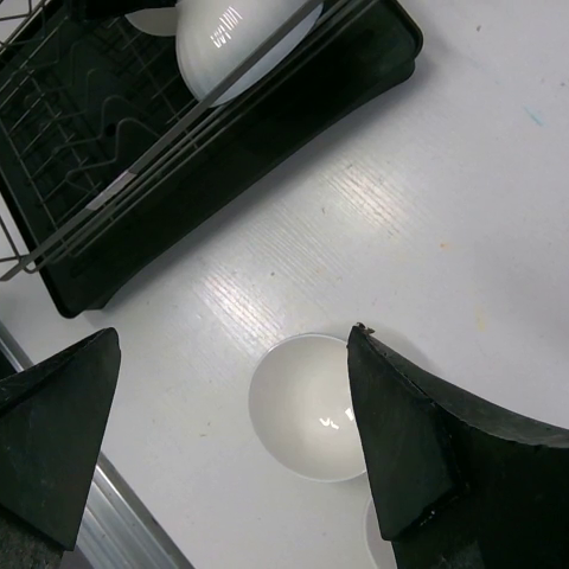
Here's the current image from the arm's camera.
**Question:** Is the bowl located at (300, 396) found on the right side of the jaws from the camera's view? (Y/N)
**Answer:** Y

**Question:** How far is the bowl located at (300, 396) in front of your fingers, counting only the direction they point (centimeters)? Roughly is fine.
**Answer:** 12 cm

